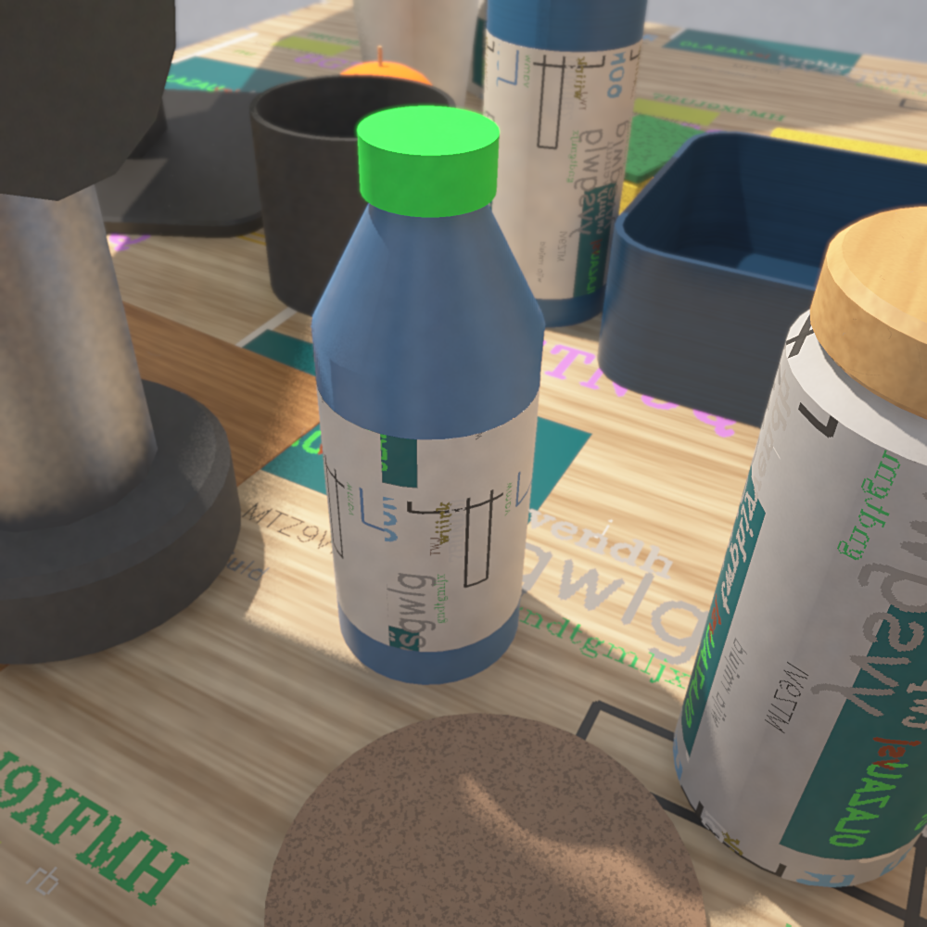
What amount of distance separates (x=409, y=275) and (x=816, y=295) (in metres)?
0.082

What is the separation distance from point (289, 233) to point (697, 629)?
0.247 metres

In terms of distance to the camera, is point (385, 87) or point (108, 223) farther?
point (108, 223)

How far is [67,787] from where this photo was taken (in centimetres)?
23.7

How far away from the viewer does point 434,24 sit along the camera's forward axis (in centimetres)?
57.0

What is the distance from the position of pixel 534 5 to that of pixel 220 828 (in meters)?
0.300

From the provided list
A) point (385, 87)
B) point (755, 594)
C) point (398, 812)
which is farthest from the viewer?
point (385, 87)

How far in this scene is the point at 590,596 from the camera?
0.294 metres

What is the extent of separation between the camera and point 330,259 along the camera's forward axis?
0.405 m

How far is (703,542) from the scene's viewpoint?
31.5 cm

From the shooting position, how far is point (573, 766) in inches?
9.49

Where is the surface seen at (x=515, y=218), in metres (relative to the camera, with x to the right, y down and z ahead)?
(0.023, -0.107, 0.396)

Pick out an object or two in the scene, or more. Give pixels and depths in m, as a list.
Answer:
- bottle [428, 403]: 0.203 m

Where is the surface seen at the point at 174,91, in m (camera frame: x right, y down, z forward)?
(-0.206, -0.265, 0.650)

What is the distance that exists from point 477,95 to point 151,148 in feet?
0.821

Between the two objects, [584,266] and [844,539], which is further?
[584,266]

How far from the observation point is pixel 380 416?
207 mm

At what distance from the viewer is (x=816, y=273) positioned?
1.532 feet
